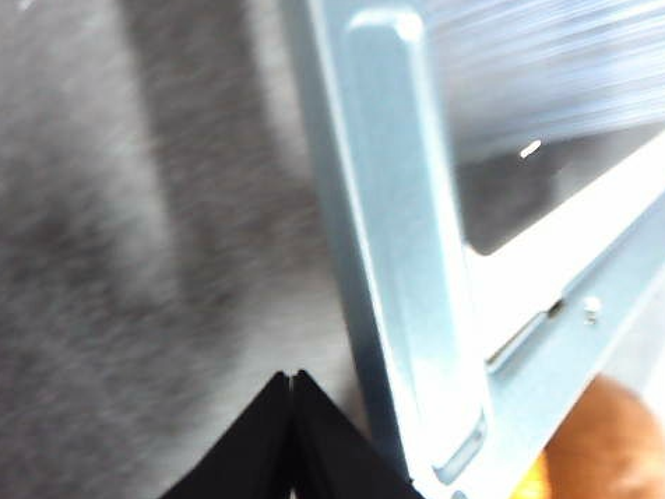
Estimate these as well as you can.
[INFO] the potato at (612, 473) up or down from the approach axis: down
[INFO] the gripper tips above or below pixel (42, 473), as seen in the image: above
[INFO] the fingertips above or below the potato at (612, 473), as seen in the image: above
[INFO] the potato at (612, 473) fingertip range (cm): 13
